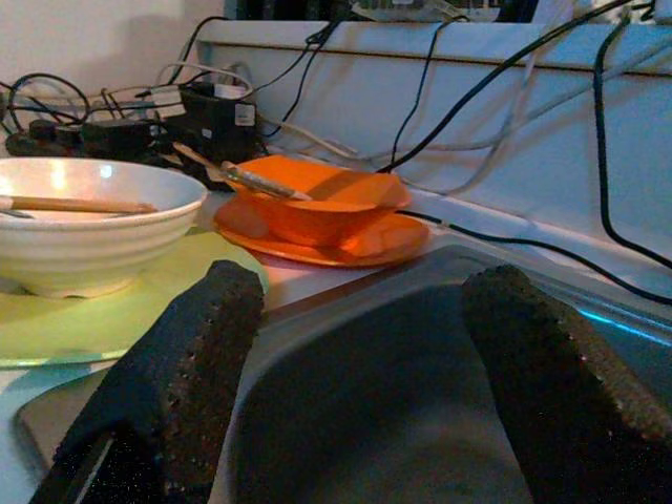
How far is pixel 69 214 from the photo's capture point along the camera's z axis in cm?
29.8

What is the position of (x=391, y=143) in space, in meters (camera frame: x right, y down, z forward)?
(0.073, -0.138, 0.555)

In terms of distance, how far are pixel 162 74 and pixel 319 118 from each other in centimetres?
35.5

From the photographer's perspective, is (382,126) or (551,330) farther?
(382,126)

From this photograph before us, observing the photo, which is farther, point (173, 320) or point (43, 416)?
point (43, 416)

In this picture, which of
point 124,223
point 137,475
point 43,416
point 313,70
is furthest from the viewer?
point 313,70

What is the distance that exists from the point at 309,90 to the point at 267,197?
1.181ft

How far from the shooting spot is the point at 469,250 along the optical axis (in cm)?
45.3

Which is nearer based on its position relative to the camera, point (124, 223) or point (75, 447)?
point (75, 447)

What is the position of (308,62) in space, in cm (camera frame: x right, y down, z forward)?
(-4.2, -27.9, 63.2)

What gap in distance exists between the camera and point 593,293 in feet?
1.279

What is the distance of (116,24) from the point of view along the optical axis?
70.4cm

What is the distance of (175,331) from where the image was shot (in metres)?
0.068

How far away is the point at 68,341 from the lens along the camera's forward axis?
0.707ft

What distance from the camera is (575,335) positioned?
68 millimetres

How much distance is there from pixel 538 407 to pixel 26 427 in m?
0.192

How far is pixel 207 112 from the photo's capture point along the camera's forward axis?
26.17 inches

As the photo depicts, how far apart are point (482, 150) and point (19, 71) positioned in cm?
68.4

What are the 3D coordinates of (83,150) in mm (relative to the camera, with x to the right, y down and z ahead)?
(-336, -129, 557)

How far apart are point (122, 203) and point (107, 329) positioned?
0.116m

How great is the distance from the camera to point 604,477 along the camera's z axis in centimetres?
6.1

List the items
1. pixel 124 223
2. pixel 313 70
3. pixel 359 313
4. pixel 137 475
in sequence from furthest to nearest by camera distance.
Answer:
pixel 313 70
pixel 359 313
pixel 124 223
pixel 137 475

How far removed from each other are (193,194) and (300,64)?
1.394 ft
